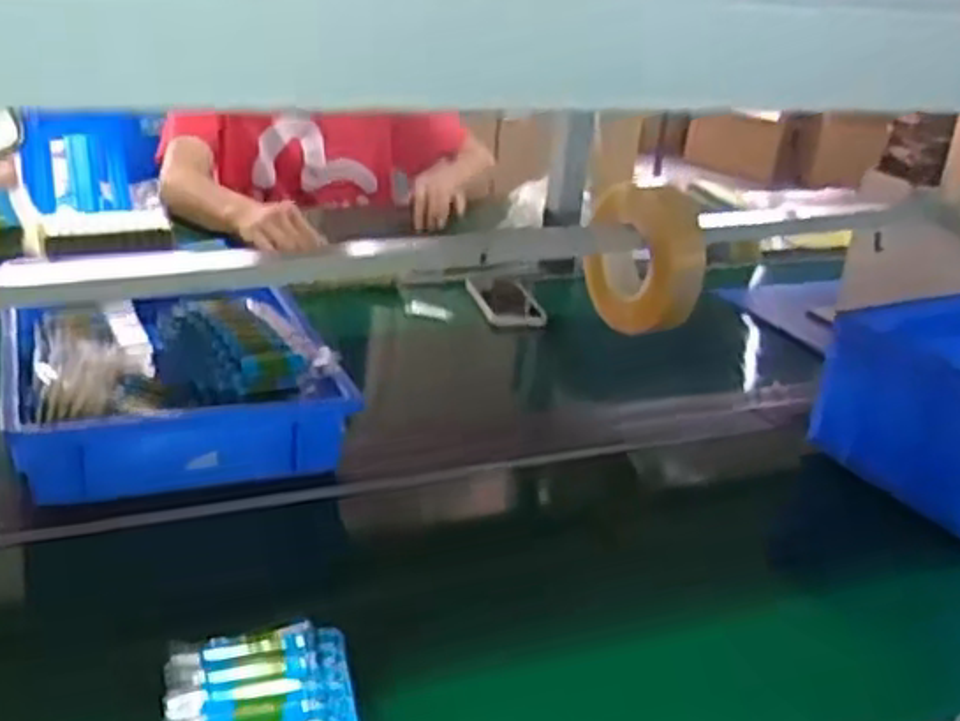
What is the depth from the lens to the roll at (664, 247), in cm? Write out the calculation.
Edges: (635, 183), (635, 336)
Real span across the line of sight ≈ 16.0 cm
Span in the image = 336 − 183 = 153 px
Focal length ≈ 1010 px
Distance = focal length × real span / span in the image = 1010 × 16.0 / 153 = 105.6 cm
